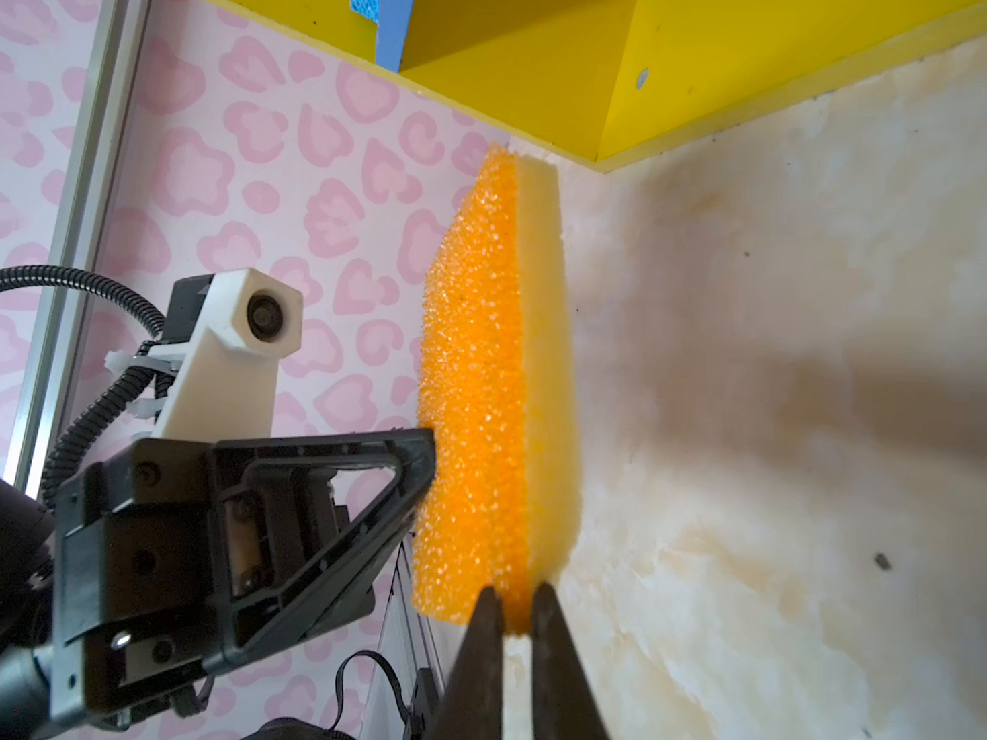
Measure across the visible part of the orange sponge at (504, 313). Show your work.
Real size ≈ 9.9 cm
Edge pixels: (494, 586), (510, 154)
Apparent size = √((510 - 494)² + (586 - 154)²) = 432 px
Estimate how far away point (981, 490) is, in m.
0.096
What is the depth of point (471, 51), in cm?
23.9
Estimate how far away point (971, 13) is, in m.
0.108
